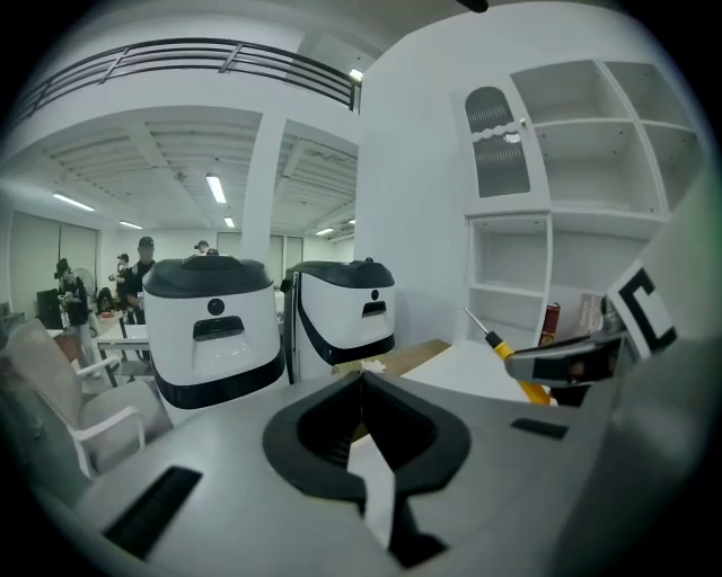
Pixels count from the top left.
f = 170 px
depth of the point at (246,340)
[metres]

0.542 metres

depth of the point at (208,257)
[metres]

0.440 metres

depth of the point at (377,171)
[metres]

1.353 metres

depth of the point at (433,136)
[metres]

0.857 metres

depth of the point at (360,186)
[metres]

1.573 metres

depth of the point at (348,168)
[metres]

2.442 metres

